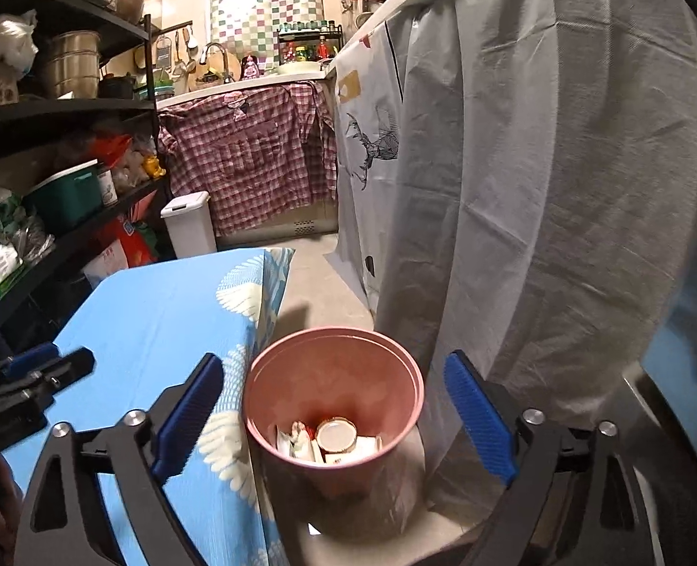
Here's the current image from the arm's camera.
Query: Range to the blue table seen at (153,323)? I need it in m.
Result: 0.456 m
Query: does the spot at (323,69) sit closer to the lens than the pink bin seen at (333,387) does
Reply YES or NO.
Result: NO
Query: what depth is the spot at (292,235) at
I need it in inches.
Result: 60.6 in
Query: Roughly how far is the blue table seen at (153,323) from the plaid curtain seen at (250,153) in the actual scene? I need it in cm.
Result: 101.7 cm
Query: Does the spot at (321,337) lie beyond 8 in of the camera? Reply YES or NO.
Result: YES
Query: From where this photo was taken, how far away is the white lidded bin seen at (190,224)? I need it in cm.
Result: 111.8 cm
